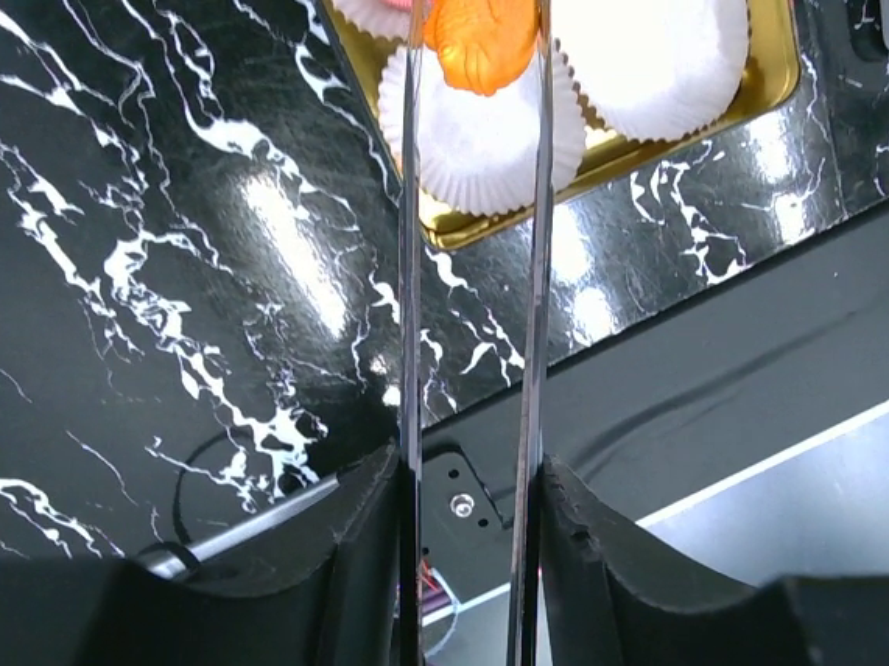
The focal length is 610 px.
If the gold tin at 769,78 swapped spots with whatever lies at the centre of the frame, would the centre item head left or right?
right
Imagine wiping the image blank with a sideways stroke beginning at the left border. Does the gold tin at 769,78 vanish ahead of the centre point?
no
